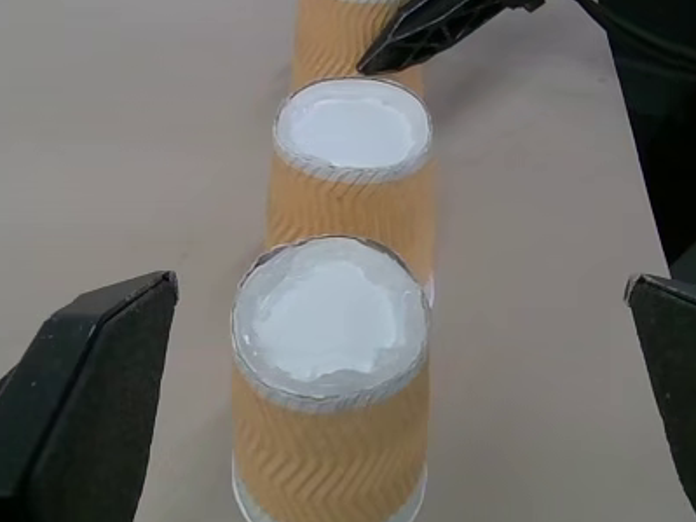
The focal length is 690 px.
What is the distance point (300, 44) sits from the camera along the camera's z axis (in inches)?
12.63

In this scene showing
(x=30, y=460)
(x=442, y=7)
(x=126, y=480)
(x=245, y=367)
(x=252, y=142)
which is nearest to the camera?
(x=30, y=460)

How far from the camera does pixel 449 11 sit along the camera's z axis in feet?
0.926

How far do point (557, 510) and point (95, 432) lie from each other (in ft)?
0.620

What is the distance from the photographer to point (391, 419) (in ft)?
0.558

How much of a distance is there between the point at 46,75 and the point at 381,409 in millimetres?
311

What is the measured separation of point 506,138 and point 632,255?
90mm

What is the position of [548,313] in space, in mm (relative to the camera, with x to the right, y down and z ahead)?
(81, 21, 278)

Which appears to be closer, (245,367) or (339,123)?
(245,367)

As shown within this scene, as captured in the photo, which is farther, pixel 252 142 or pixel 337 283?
pixel 252 142

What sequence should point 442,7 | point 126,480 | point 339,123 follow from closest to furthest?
1. point 126,480
2. point 339,123
3. point 442,7

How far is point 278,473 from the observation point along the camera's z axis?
0.183m

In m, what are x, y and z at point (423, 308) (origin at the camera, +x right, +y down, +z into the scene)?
(0.019, 0.012, 0.172)

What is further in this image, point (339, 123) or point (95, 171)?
point (95, 171)

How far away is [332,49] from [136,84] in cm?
13.1

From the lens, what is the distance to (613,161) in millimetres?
340

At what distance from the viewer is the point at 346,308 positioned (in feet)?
0.565

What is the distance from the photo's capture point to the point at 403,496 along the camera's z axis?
0.203m

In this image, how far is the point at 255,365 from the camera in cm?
16.2

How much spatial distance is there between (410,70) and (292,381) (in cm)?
19.3

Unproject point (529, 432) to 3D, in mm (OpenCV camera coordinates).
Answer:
(64, 60, 242)

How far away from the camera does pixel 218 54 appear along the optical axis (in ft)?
1.298
